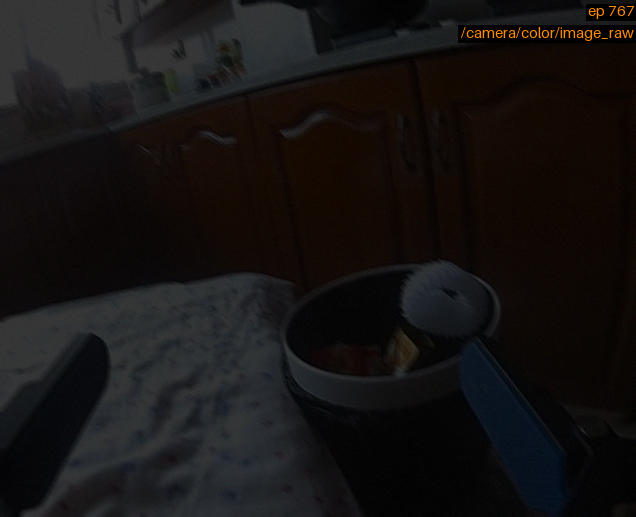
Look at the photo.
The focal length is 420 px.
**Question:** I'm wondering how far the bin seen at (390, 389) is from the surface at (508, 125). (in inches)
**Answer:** 20.2 inches

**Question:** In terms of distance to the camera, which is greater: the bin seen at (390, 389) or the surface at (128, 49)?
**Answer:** the surface at (128, 49)

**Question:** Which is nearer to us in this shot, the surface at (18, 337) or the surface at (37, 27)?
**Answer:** the surface at (18, 337)

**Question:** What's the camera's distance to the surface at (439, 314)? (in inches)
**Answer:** 14.4 inches

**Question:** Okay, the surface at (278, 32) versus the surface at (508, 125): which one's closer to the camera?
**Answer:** the surface at (508, 125)

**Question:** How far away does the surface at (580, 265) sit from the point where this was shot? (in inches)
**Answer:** 24.2 inches

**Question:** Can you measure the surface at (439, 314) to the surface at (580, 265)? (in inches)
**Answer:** 16.5 inches

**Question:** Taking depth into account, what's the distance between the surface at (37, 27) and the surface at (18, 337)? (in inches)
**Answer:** 83.3 inches

